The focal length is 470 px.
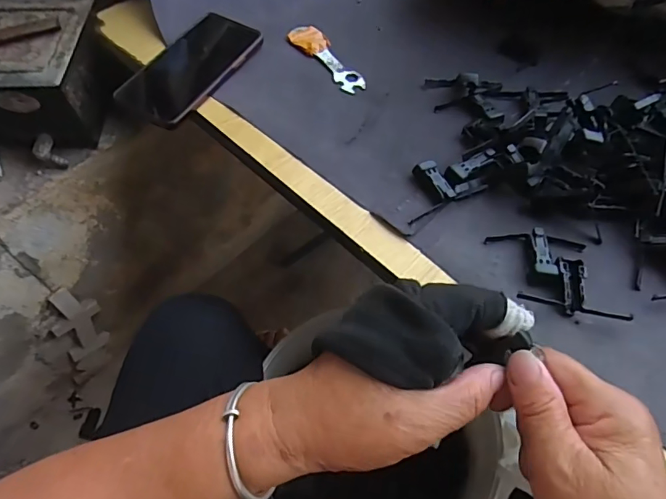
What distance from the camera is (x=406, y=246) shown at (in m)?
0.399

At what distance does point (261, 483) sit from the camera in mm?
224

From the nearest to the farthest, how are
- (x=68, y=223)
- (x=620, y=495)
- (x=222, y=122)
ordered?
(x=620, y=495)
(x=222, y=122)
(x=68, y=223)

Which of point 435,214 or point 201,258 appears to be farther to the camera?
point 201,258

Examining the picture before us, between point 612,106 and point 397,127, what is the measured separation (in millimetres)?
227

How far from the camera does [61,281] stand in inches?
25.57

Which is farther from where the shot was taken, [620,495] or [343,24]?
[343,24]

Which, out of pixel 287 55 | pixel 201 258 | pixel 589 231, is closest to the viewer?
pixel 589 231

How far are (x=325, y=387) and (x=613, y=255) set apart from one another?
0.307m

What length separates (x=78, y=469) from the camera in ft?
0.790

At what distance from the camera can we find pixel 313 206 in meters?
0.420

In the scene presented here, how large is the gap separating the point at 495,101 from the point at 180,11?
14.24 inches

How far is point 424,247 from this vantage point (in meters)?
0.399

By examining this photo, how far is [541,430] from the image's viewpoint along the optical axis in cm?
21.6

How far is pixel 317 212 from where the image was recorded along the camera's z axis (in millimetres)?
417

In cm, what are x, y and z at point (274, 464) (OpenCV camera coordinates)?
(-2.8, 10.1, 22.1)

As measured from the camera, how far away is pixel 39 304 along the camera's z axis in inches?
25.43

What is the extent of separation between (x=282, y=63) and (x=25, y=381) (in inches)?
24.58

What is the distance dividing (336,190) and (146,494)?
0.281 m

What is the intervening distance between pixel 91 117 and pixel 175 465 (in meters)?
0.469

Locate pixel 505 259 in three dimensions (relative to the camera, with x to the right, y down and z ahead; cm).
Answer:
(14.5, 0.8, 39.5)

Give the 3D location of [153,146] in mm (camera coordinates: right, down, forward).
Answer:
(-238, -137, 626)
